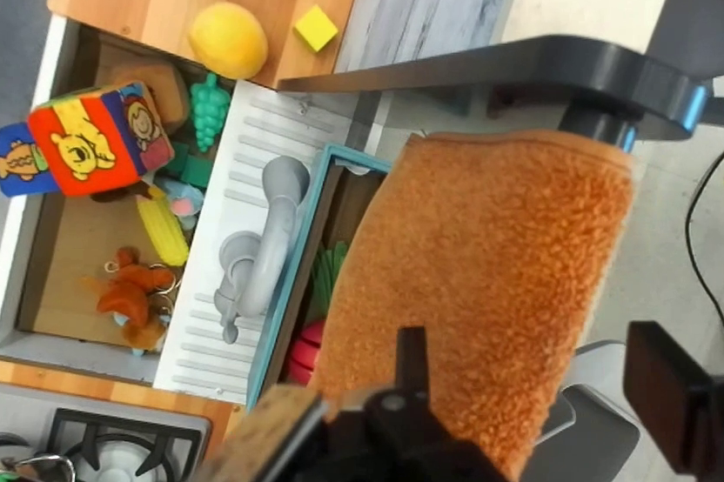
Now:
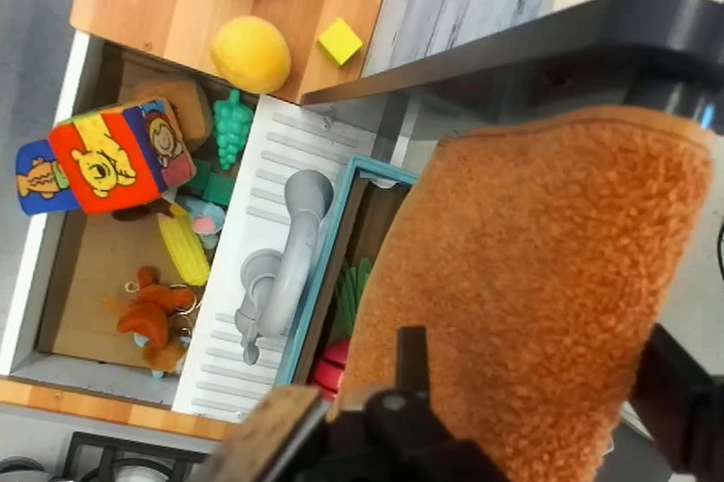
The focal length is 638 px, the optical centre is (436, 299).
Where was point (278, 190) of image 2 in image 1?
[255, 174]
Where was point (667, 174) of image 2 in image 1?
[592, 192]
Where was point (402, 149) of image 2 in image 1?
[376, 136]
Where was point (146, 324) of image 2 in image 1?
[126, 304]
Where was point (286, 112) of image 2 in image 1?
[263, 97]
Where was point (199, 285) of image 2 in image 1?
[178, 265]
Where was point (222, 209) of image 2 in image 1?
[200, 191]
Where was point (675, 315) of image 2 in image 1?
[642, 294]
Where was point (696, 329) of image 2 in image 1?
[664, 307]
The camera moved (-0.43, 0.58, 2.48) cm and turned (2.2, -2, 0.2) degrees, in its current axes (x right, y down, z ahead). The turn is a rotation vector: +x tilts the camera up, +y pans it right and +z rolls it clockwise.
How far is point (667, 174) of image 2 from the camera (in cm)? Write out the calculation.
Match in image 1: (592, 192)
Lens distortion: small
With the camera's turn undone = (592, 192) rotated by (-2.2, 2, -0.2) degrees = (615, 216)
Shift in x = 615 - 667 = -52 px
Pixels from centre = 615 - 436 = 179 px
Depth = (focal length * move right - pixels from centre * move ahead) / shift = (638 * (-0.43) - 179 * 2.48) / (-52) = (-274.34 - 443.92) / (-52) = -718.26 / (-52) = 13.8 cm
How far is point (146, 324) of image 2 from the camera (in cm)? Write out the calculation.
Match in image 1: (126, 304)
Lens distortion: small
With the camera's turn undone = (126, 304) rotated by (-2.2, 2, -0.2) degrees = (153, 329)
Shift in x = 153 - 146 = 7 px, too small to triangulate
Depth ~ 62.1 cm
